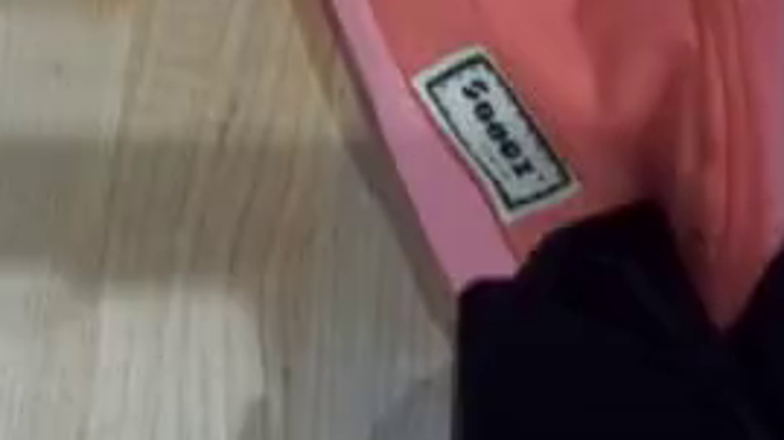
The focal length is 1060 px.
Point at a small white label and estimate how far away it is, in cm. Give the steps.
Pixel: (517, 164)
Opposite edges: (445, 60), (542, 205)
Apparent size = sqrt((542 - 445)**2 + (205 - 60)**2) = 174 px
Actual size ~ 3.3 cm
Depth = focal length * actual size / apparent size = 1060 * 3.3 / 174 = 20.1 cm
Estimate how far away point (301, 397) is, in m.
0.237
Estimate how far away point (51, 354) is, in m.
0.227
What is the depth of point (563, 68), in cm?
19.3
